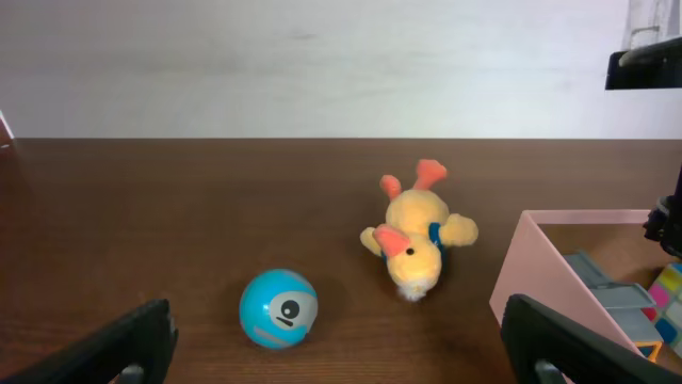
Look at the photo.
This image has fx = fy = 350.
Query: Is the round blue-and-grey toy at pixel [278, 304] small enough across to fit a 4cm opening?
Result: no
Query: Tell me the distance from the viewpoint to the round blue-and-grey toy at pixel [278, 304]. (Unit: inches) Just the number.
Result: 9.6
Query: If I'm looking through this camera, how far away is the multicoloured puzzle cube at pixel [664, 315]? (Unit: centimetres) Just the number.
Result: 27.9
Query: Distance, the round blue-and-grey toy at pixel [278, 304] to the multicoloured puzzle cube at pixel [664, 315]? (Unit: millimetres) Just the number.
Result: 310
